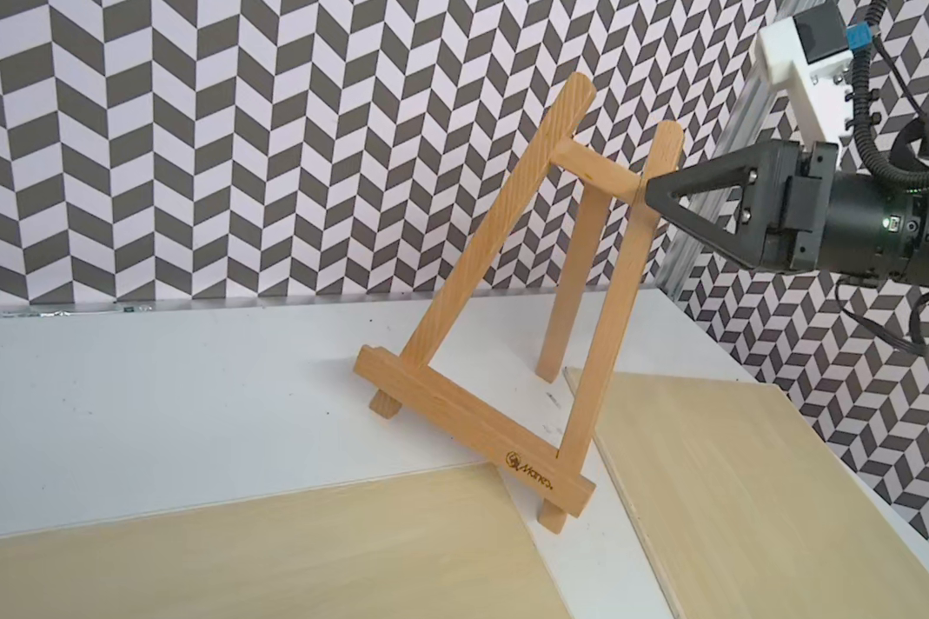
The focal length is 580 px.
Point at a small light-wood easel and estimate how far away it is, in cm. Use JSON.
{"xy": [547, 466], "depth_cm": 40.4}
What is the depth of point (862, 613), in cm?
45.4
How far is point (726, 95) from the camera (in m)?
0.759
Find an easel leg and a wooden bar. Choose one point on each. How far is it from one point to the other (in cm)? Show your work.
Easel leg: at (577, 92), depth ≈ 39.2 cm
Wooden bar: at (426, 393), depth ≈ 42.7 cm
Gap across the image ≈ 22.3 cm
Depth gap = 42.7 - 39.2 = 3.5 cm
Total distance = √(gap across the image² + depth gap²) = √(22.3² + 3.5²) = 22.6 cm
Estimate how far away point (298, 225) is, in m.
0.526
